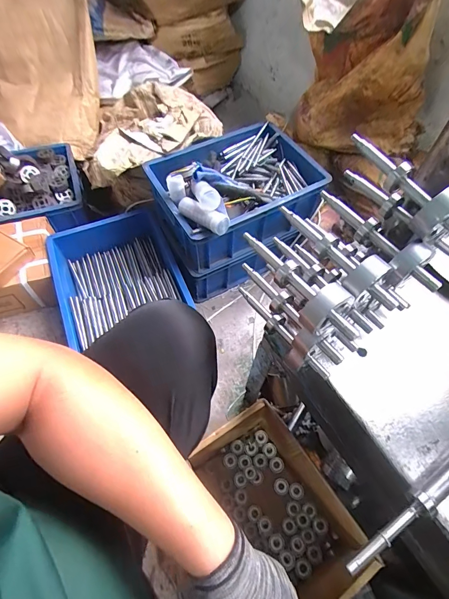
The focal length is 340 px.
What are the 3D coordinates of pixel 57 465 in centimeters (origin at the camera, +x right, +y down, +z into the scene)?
(-15.3, 15.2, 30.7)

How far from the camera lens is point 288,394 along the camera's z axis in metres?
0.80

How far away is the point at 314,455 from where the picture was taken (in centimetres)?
74.4

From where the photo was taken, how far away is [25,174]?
94.5 centimetres

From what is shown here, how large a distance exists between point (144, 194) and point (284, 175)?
41.3 cm

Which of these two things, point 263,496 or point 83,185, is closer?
point 263,496

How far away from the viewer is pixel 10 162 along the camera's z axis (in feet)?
3.06

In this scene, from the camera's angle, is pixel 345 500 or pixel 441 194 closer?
pixel 441 194

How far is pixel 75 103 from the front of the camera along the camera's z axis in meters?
1.12

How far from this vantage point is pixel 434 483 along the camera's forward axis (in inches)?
13.82

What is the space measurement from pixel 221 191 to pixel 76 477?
2.136 ft

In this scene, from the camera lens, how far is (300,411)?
0.78 metres

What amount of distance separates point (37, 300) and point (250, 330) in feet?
1.97

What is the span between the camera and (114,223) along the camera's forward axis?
94.8cm

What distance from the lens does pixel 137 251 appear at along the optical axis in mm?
1002

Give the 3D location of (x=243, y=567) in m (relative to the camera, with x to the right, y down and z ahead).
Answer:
(0.016, 0.234, 0.293)

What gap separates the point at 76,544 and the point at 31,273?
72.6 centimetres

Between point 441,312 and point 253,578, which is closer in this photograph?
point 253,578

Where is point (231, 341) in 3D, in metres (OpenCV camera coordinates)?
(0.018, 0.116, 0.929)

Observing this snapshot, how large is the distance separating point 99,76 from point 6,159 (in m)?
0.61

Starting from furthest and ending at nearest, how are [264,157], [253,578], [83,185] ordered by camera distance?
[83,185], [264,157], [253,578]

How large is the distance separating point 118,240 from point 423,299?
0.80 m

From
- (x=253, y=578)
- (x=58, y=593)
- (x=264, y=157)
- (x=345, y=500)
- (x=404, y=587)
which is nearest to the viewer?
(x=58, y=593)
